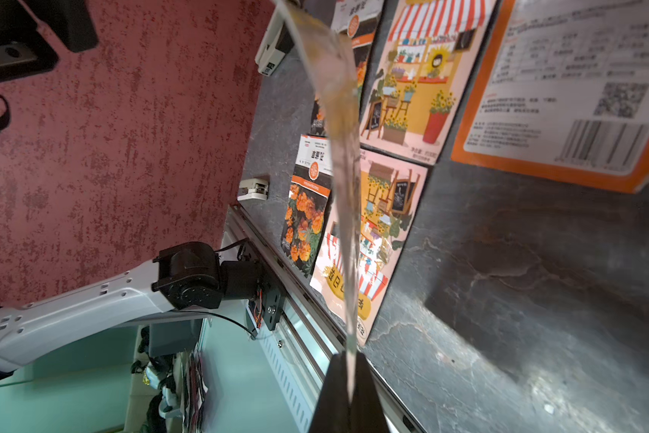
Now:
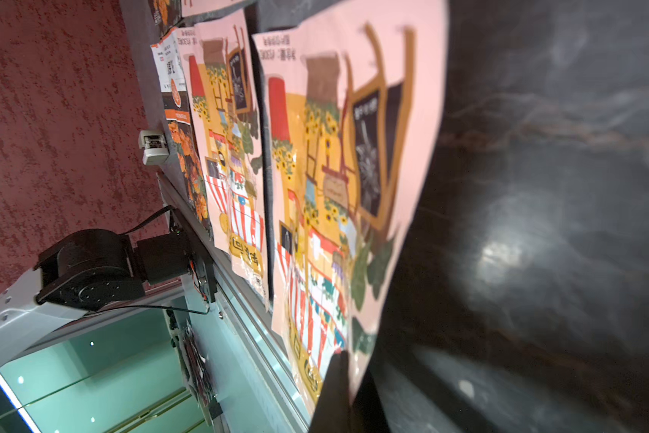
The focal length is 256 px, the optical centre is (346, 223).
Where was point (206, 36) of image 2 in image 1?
[377, 160]
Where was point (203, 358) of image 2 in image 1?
[206, 387]
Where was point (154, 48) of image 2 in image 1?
[304, 137]
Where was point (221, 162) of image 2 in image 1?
[354, 231]
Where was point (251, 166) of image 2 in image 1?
[391, 243]
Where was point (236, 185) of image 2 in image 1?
[368, 250]
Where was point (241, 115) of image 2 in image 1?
[395, 213]
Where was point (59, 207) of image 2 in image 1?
[148, 212]
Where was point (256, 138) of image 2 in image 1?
[404, 230]
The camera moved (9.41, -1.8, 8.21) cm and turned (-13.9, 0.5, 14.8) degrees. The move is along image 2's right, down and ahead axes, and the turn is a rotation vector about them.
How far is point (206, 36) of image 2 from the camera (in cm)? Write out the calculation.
Same point in image 1: (377, 160)
Lens distortion: small, but non-square pixels can throw off triangulation
Estimated depth ≈ 16.2 cm
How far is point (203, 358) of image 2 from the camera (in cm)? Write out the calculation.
Same point in image 1: (206, 387)
Lens distortion: small, but non-square pixels can throw off triangulation
Estimated depth ≈ 66.6 cm
